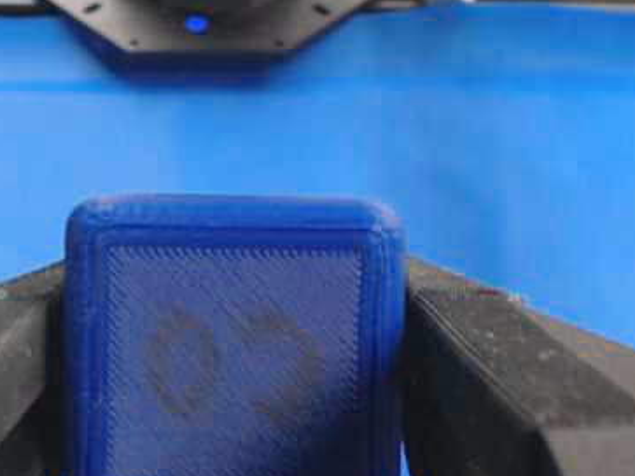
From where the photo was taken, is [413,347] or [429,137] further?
[429,137]

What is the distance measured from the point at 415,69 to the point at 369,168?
0.269ft

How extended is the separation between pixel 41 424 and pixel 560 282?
0.421m

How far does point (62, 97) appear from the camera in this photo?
0.588 meters

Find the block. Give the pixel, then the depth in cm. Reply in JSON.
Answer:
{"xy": [233, 359], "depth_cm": 13.7}

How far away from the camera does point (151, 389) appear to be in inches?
5.37

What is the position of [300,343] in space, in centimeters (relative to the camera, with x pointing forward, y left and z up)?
(13.7, 0.2, -1.3)

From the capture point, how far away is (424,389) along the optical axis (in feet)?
0.469

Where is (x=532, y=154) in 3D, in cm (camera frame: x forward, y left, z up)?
(59.1, -11.2, 4.3)

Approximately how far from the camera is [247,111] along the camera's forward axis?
59.4 cm

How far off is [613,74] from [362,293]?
0.536 metres

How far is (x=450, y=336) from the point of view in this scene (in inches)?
4.97

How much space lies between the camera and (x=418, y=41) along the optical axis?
630 mm

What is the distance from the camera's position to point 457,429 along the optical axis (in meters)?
0.127

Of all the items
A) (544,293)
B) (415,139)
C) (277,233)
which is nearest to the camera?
(277,233)

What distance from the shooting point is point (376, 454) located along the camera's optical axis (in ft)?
0.451

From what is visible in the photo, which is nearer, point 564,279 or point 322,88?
point 564,279

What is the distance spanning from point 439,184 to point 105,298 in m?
0.445
